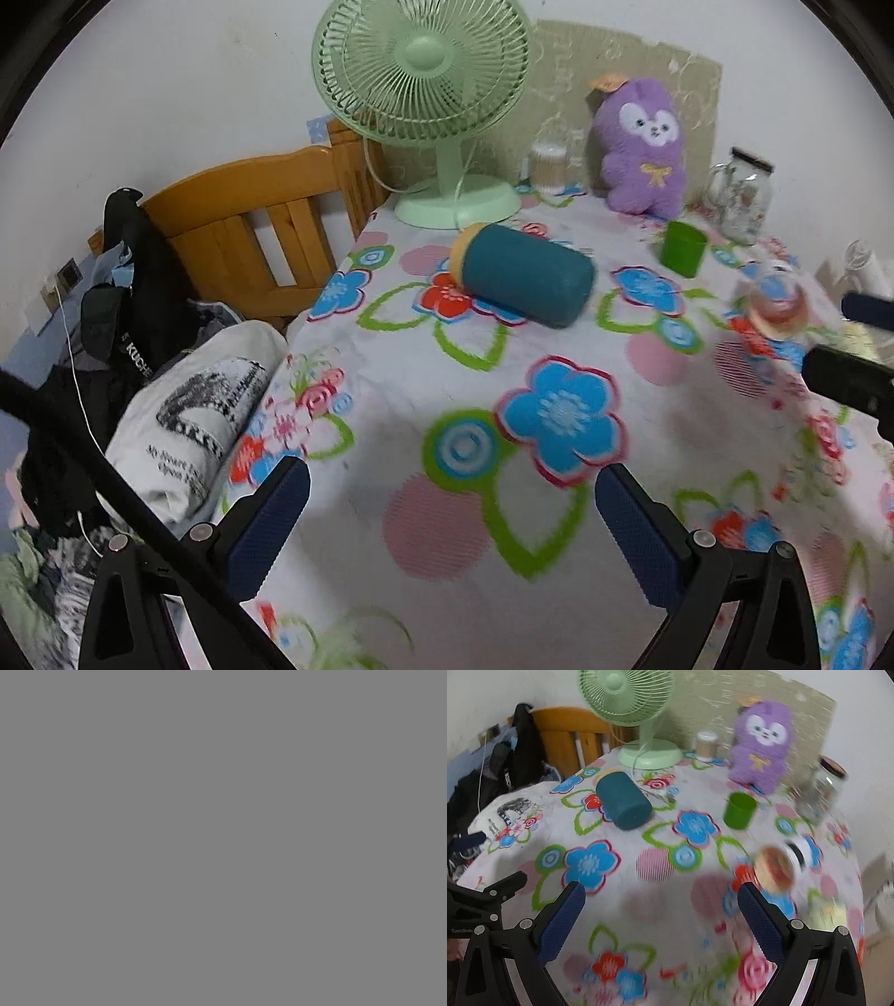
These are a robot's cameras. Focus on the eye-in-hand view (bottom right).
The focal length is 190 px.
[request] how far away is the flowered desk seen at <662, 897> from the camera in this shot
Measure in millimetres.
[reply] The flowered desk seen at <662, 897> sits about 225 mm away.
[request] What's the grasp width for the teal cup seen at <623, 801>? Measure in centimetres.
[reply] 6.9 cm or so.
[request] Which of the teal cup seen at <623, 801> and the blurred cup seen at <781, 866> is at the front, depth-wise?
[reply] Looks like the blurred cup.
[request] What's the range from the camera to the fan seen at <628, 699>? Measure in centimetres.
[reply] It's about 29.4 cm away.
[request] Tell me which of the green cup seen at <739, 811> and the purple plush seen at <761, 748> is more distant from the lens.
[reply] The purple plush, by depth.
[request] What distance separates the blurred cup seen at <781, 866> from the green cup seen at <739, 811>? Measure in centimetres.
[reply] 11.0 cm
